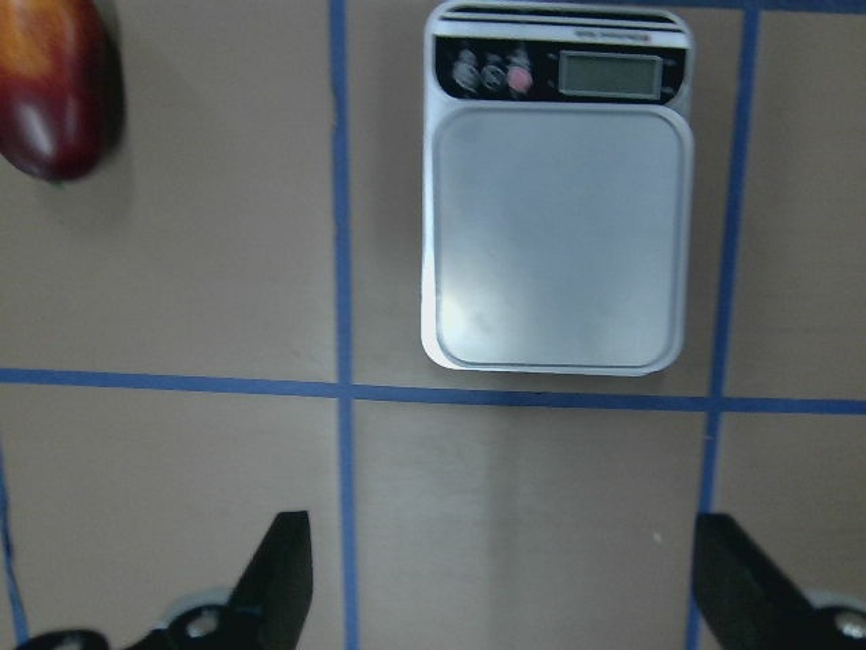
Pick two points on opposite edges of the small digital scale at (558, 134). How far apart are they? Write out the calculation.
True span ≈ 14.9 cm
Opposite edges: (424, 186), (691, 190)
Apparent span = √((691 - 424)² + (190 - 186)²) = 267 px
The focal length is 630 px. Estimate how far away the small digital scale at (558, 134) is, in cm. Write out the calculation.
Distance from the camera = focal length × true span / apparent span = 630 × 14.9 / 267 = 35.2 cm
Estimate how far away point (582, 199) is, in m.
0.357
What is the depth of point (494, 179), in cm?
35.1
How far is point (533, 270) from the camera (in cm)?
36.5
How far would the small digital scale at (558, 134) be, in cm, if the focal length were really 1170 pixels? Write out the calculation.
Distance from the camera = focal length × true span / apparent span = 1170 × 14.9 / 267 = 65.3 cm
